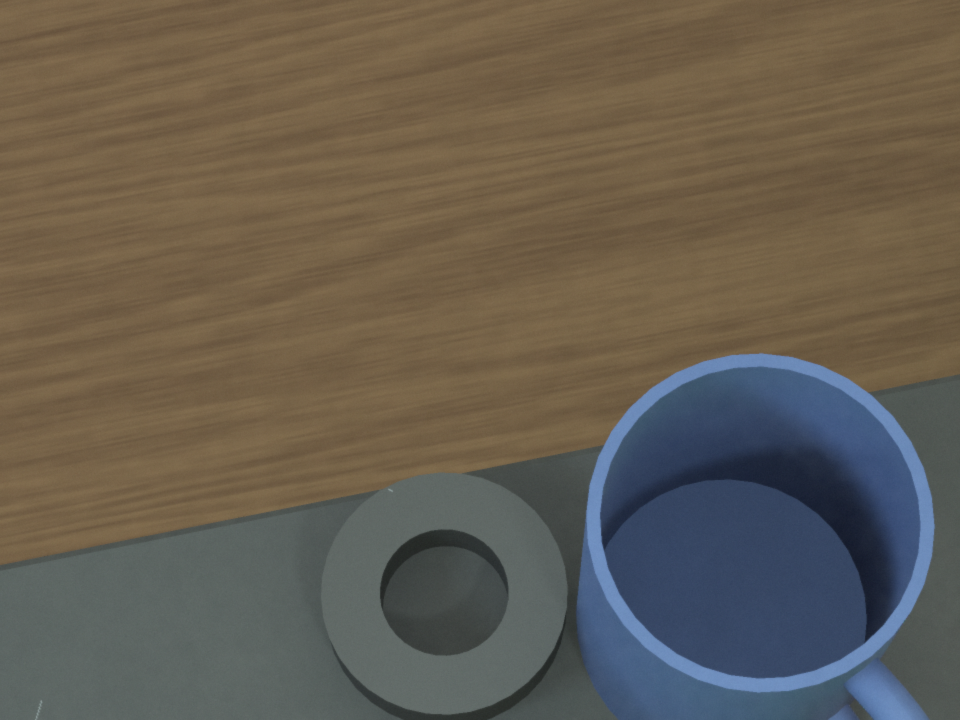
In this image, is point 905,494 over 2 m away from the camera? Write 1 for yes and 0 for no.
0
I'd like to know the distance between point 701,647 and point 611,18. Use metres.
0.93 m
Let me check the distance from point 215,324 to point 732,241. Use metres.
0.28 m
What is the distance between the camera and point 196,83? Use metres.
1.63 m
What's the camera depth reading for point 732,241? Use metres.
1.60 m
